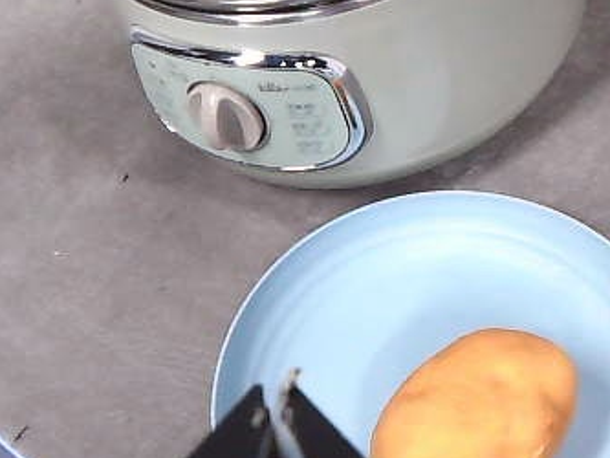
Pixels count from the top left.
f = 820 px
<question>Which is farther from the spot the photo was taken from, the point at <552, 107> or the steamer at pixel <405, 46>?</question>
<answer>the point at <552, 107></answer>
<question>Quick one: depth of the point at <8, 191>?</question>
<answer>502 mm</answer>
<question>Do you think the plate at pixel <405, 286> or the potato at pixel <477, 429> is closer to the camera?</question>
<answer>the potato</answer>
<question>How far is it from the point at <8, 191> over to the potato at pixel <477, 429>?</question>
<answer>332 mm</answer>
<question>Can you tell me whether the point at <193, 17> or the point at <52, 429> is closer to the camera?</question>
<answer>the point at <193, 17></answer>
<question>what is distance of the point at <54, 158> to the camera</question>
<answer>510 mm</answer>
